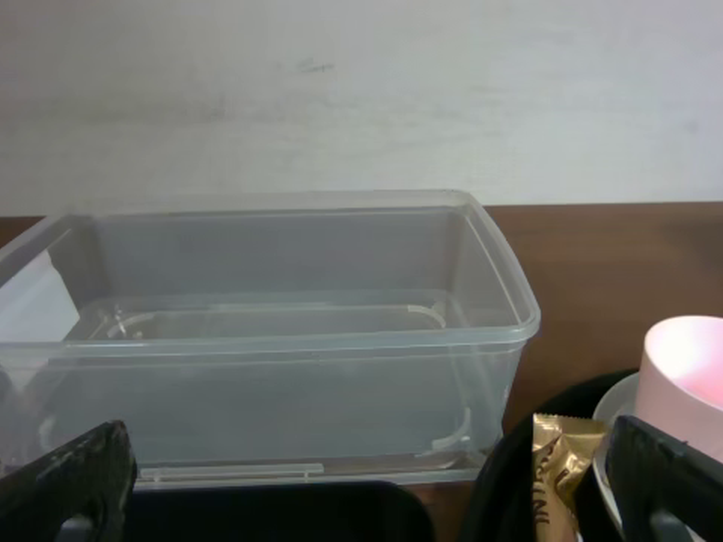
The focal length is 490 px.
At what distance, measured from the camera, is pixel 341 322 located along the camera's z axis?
16.26 inches

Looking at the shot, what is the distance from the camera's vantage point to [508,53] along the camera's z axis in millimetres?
540

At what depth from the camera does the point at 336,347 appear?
0.762 feet

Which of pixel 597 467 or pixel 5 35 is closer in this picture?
pixel 597 467

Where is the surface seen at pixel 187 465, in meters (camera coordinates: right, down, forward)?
(-0.099, 0.111, 0.280)

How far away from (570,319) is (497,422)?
17.6 centimetres

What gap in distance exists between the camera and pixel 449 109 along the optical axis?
22.48 inches

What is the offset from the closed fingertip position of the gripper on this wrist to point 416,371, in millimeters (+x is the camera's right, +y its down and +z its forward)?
(26, 16, 148)

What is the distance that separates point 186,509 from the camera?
0.265 m

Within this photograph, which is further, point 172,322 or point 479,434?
point 172,322

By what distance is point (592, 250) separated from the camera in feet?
1.707

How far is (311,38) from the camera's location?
53.1 cm

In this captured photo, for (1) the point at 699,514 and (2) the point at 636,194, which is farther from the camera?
(2) the point at 636,194

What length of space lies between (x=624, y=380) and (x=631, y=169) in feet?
1.359

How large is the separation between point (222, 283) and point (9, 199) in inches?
15.26

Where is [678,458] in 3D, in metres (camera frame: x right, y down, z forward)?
(0.049, 0.029, 0.074)

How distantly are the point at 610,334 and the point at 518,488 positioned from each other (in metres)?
0.186

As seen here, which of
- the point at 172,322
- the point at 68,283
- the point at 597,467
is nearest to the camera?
the point at 597,467

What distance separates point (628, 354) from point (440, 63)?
36.4 centimetres

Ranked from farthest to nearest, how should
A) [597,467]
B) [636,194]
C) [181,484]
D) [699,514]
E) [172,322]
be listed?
[636,194], [172,322], [181,484], [597,467], [699,514]

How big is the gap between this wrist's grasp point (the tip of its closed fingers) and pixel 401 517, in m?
0.186

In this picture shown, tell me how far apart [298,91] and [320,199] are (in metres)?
0.216

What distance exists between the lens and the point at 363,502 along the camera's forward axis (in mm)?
265

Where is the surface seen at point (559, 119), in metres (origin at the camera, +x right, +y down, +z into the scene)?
(0.238, -0.182, 0.579)

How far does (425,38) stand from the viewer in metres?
0.532

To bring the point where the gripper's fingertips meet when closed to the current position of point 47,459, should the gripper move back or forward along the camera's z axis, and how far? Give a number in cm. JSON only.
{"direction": "back", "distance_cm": 1.9}

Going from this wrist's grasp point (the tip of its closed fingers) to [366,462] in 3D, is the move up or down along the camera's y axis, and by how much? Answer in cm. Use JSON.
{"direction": "down", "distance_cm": 7.7}
